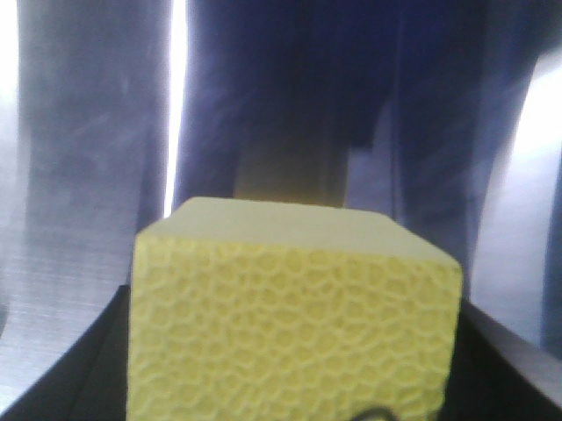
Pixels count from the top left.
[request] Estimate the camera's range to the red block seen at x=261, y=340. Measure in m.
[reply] Not in frame
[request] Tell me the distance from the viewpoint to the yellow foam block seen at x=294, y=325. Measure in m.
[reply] 0.075
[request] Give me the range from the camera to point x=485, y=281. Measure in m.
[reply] 0.181
